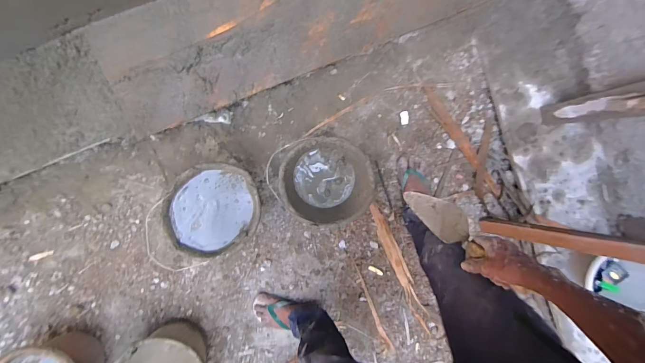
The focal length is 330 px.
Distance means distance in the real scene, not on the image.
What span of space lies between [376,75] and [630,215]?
1.027 metres

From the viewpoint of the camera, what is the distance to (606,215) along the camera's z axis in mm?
1217

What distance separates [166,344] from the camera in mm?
1037

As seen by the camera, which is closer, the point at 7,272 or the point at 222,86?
the point at 222,86

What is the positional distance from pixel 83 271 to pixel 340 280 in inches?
37.16

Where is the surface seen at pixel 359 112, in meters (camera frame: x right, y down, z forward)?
(0.135, -0.250, 1.182)

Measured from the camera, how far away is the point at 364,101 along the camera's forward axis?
117.8 cm

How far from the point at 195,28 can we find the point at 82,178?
658 millimetres

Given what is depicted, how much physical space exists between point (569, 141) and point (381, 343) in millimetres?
1027

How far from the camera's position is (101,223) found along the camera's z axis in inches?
46.56

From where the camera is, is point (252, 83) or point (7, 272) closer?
point (252, 83)

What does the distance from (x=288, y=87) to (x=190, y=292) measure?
834 millimetres

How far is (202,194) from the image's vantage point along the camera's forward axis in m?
1.017

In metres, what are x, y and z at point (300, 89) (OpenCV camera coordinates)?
(-0.078, -0.323, 1.147)

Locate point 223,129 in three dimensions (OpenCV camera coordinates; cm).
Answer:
(-35.0, -18.4, 115.2)

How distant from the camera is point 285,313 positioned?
3.825ft

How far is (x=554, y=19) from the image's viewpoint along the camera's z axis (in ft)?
3.756

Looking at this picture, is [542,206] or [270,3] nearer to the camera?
[270,3]

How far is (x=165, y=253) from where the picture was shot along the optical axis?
1218 millimetres

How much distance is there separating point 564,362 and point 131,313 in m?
1.299

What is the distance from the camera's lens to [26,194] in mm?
1115
